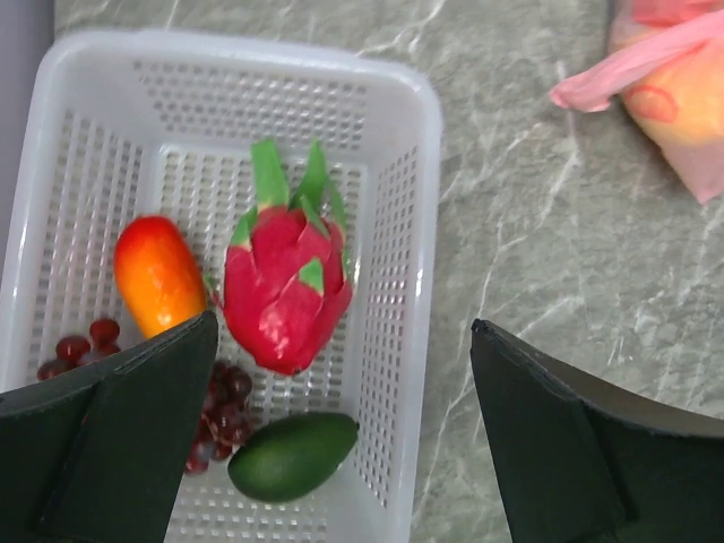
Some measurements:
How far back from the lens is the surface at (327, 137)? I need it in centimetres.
roughly 36.1 cm
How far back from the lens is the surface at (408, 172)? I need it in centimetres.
roughly 31.3 cm
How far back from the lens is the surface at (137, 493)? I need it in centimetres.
roughly 9.9 cm
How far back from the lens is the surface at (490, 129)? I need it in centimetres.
roughly 40.6 cm
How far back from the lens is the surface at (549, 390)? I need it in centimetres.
roughly 8.8 cm
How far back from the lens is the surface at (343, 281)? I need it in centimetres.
roughly 31.6 cm
